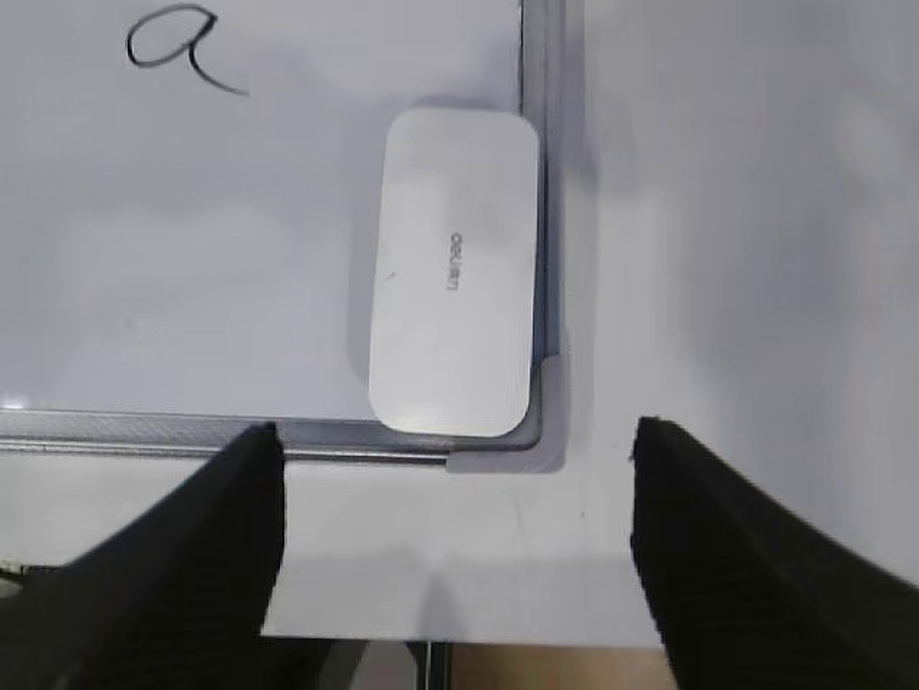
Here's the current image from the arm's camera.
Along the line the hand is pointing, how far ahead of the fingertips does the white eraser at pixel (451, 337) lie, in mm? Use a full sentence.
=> Moving straight along its axis, the tool tip reaches the level of the white eraser at pixel (451, 337) after 137 mm.
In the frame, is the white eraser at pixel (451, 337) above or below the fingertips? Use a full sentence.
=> The white eraser at pixel (451, 337) appears above the fingertips in the frame.
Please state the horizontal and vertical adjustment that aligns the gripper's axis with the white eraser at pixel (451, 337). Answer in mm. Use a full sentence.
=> The alignment correction needed for the white eraser at pixel (451, 337) in the gripper's own frame is 1 mm to the right and 42 mm down.
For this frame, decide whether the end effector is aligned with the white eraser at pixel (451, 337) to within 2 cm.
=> no
